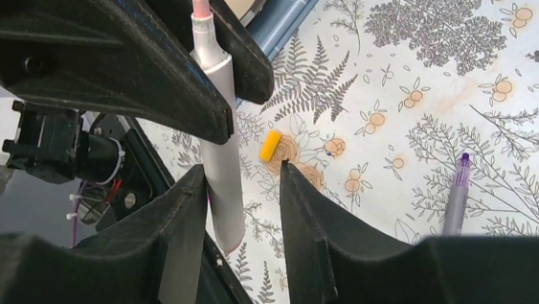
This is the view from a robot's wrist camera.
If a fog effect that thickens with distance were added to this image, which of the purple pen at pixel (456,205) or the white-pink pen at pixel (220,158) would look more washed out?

the purple pen

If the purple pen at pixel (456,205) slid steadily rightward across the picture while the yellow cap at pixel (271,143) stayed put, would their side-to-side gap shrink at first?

no

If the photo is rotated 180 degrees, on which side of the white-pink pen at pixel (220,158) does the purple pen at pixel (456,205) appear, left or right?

left

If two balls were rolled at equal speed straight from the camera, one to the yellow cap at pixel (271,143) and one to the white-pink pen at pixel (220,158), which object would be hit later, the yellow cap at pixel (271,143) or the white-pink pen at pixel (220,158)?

the yellow cap

